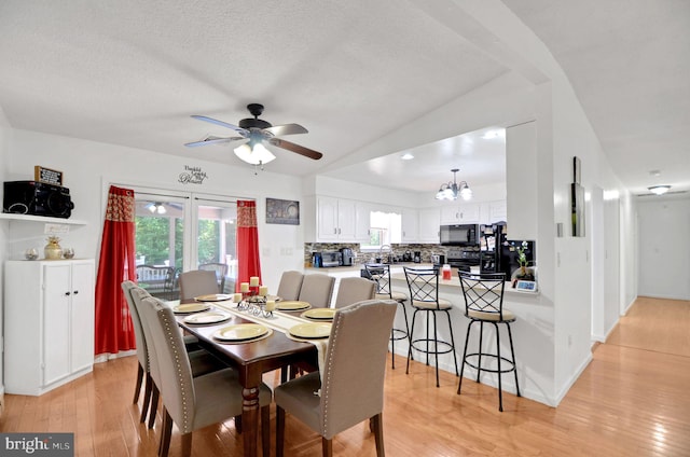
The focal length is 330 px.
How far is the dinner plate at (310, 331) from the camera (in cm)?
210.5
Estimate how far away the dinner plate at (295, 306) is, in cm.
284.8
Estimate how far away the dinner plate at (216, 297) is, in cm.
317.0
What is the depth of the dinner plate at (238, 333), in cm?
208.2
